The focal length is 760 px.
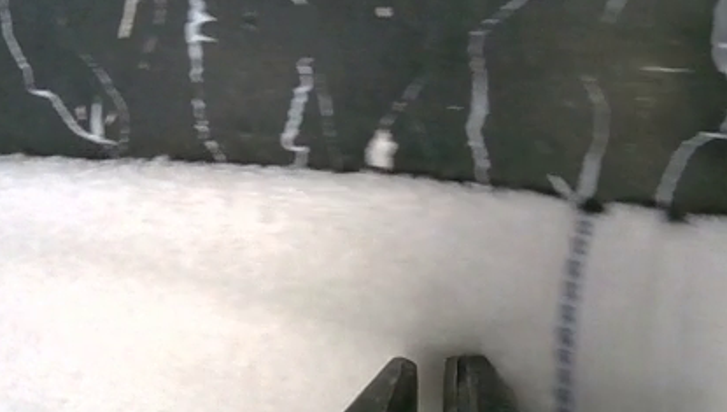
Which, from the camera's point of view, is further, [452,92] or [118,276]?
[118,276]

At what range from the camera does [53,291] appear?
0.193 metres

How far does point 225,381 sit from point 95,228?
46 mm

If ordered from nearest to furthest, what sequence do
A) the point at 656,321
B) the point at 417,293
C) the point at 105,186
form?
the point at 656,321 < the point at 417,293 < the point at 105,186

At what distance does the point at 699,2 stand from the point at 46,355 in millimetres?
169

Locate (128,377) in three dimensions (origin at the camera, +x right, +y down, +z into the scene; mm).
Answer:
(-55, 41, 187)

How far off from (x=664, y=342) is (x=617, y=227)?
0.076 feet

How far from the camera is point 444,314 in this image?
15.1 cm

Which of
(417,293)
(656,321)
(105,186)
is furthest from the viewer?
(105,186)

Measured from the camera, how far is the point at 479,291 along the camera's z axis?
14.7cm

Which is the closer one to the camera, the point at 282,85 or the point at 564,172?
the point at 564,172

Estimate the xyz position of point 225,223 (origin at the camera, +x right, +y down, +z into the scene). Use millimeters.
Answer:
(-29, 4, 169)

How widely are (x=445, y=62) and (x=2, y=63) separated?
11.0 centimetres

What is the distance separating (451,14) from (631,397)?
0.258 ft

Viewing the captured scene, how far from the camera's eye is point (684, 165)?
0.415 ft

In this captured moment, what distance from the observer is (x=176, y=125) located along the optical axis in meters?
0.174

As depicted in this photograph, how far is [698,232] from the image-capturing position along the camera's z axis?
0.126 meters

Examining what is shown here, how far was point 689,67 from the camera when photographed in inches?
4.89

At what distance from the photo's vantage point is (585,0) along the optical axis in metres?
0.131

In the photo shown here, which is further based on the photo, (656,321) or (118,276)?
(118,276)

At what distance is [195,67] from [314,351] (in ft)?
0.213

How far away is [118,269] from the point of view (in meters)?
0.184

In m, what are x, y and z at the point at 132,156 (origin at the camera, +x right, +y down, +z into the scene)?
(-0.051, -0.010, 0.181)
